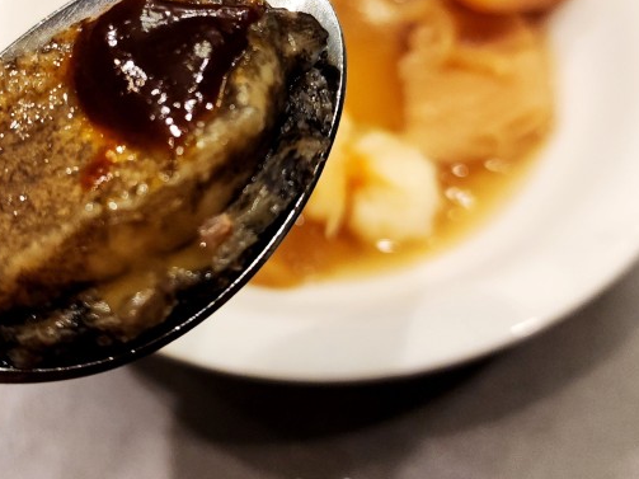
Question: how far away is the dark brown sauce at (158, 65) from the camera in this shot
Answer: 11.6 cm.

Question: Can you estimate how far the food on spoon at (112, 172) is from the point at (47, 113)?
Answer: 1.2 cm.

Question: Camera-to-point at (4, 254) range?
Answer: 11.6 cm.

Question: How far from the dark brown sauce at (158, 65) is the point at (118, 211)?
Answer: 1.6 cm.

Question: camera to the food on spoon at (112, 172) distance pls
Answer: 11.6 cm.

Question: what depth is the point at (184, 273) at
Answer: 11.9 cm.

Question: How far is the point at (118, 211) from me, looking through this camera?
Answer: 11.3 cm.

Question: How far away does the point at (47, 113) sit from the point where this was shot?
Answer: 12.2 cm.

